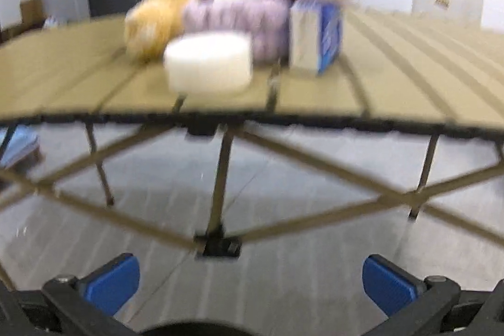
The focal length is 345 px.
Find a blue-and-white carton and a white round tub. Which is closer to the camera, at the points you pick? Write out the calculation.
Blue-and-white carton: at (317, 34), depth ≈ 24.0 cm
White round tub: at (208, 63), depth ≈ 21.7 cm
Compare the depths: 21.7 < 24.0
Closer to the camera: white round tub
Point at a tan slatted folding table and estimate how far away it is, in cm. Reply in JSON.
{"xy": [437, 74], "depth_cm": 27.8}
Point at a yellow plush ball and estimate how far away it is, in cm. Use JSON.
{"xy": [150, 27], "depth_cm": 28.4}
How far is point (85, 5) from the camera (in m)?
2.490
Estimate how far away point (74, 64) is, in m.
0.341
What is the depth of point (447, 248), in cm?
75.5
